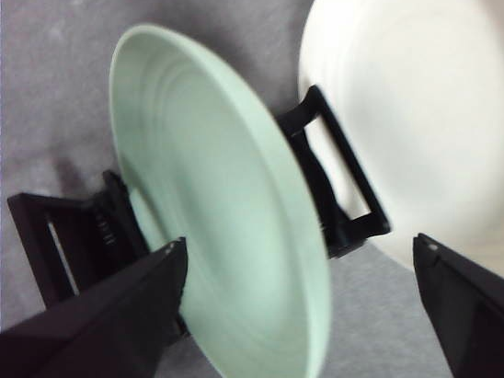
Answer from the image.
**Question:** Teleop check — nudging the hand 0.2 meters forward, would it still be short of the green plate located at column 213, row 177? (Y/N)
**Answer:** N

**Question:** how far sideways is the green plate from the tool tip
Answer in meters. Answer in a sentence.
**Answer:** That's 0.048 meters to the left.

